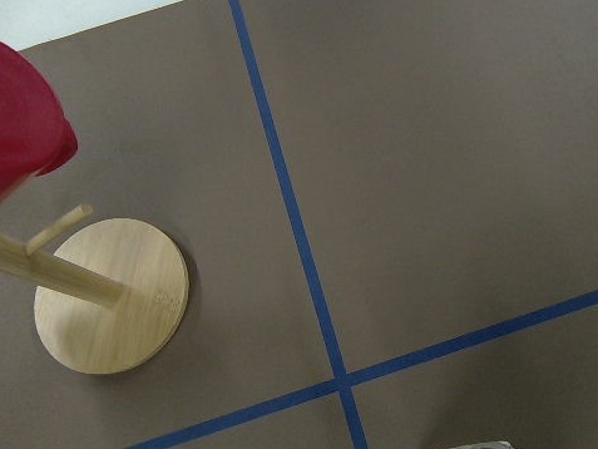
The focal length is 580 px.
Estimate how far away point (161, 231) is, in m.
0.492
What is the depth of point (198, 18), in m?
0.576
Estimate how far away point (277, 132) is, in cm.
52.8
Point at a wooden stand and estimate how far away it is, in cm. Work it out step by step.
Location: (110, 296)
Opposite edges: (35, 321), (141, 222)
Size in the image = sqrt((141 - 35)^2 + (321 - 222)^2) = 145 px
Physical size ≈ 11.4 cm
Depth = focal length * physical size / size in the image = 580 * 11.4 / 145 = 45.6 cm
